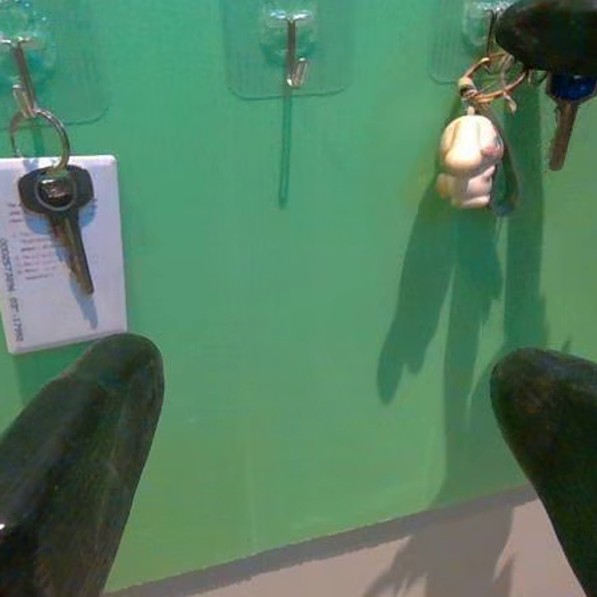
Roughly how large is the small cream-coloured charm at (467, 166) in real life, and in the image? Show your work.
Actual size ~ 4.0 cm
Opposite edges: (457, 207), (480, 115)
Size in the image = sqrt((480 - 457)**2 + (207 - 115)**2) = 95 px
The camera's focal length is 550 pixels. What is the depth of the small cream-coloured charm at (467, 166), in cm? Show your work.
Depth = focal length * actual size / size in the image = 550 * 4.0 / 95 = 23.2 cm
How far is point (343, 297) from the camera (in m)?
0.290
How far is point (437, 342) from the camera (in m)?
0.326
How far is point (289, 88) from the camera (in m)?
0.229
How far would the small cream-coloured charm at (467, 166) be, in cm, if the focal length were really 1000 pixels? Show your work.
Depth = focal length * actual size / size in the image = 1000 * 4.0 / 95 = 42.1 cm
